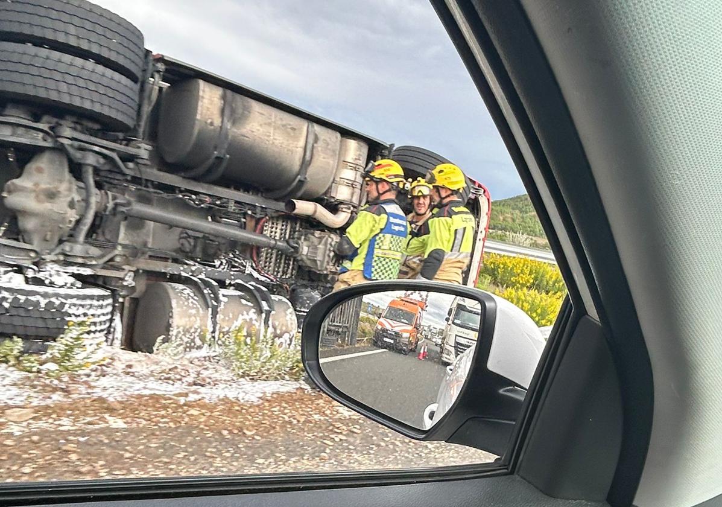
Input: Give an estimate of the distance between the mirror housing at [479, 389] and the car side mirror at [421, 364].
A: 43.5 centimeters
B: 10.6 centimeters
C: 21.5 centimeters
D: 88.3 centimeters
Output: B: 10.6 centimeters
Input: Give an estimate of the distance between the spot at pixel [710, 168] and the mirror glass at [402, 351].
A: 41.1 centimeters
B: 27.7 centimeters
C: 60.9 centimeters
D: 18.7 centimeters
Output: A: 41.1 centimeters
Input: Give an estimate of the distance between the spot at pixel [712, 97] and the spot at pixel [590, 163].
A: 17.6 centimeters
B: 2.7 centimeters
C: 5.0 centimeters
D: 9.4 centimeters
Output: D: 9.4 centimeters
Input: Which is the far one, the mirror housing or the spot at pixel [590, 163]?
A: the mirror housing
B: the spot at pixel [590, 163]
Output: A: the mirror housing
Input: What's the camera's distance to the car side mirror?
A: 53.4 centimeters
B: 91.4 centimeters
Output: B: 91.4 centimeters
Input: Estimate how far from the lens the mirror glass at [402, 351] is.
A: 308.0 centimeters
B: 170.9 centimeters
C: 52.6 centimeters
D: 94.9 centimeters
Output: D: 94.9 centimeters
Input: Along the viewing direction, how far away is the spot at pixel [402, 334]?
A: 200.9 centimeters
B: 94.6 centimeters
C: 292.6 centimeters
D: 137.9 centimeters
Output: B: 94.6 centimeters
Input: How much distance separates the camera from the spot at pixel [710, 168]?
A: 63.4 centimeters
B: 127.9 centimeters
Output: A: 63.4 centimeters
